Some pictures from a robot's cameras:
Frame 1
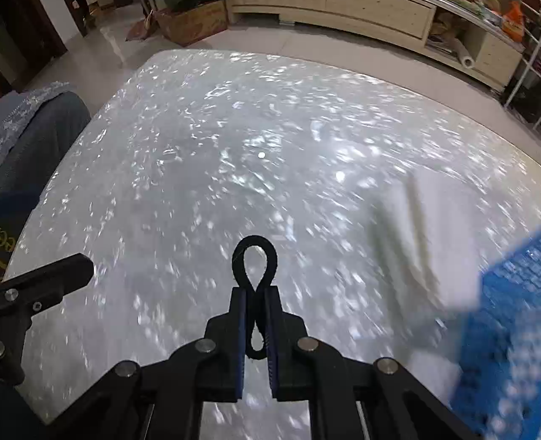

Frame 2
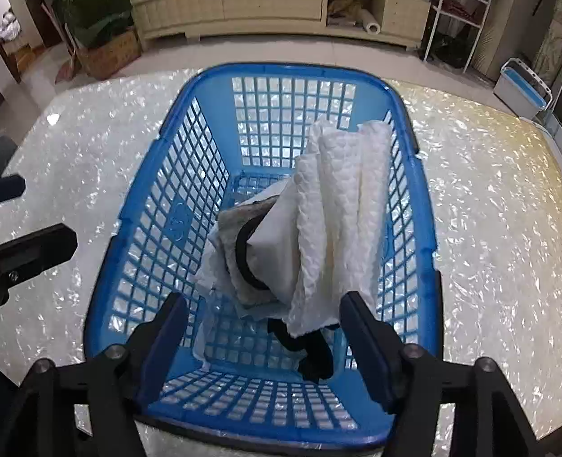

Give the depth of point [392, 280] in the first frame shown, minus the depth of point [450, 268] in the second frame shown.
-2.5 inches

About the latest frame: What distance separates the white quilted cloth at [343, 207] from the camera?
5.0 inches

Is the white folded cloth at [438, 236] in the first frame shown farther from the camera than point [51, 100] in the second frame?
No

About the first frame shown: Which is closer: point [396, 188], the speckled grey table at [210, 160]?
Point [396, 188]

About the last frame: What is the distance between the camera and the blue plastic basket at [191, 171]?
8.5 inches

